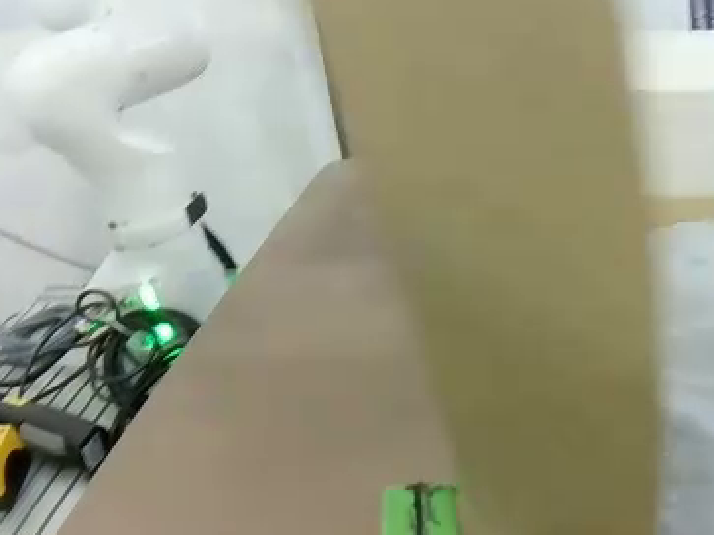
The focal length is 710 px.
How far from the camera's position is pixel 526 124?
84 millimetres

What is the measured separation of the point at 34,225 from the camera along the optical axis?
7.142ft

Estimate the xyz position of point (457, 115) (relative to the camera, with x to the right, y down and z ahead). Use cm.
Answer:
(1.2, -1.9, 8.5)

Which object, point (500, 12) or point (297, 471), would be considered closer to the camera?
point (500, 12)

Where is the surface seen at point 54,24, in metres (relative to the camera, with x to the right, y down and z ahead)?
(-0.372, -0.294, 0.787)

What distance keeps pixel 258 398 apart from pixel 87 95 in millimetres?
402

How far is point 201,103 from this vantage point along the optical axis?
5.763 ft

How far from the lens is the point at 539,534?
0.111 m

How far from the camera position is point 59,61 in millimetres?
691

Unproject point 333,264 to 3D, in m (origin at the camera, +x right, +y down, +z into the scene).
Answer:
(-0.023, -0.003, 0.696)

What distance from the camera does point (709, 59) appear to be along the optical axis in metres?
0.717

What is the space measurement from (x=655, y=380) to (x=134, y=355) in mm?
774

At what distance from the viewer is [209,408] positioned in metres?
0.530

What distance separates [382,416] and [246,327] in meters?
0.187

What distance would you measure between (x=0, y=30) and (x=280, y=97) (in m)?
0.937

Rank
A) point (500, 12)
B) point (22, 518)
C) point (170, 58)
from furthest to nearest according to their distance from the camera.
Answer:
point (170, 58), point (22, 518), point (500, 12)

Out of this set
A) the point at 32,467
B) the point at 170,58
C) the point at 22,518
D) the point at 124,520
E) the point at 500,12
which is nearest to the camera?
the point at 500,12

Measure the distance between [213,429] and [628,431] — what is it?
44.0cm

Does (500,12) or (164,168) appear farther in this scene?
(164,168)

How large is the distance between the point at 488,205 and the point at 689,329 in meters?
0.286

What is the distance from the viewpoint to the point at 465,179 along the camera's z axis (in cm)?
8.8

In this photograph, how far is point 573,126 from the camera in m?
0.082

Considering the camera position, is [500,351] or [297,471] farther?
[297,471]
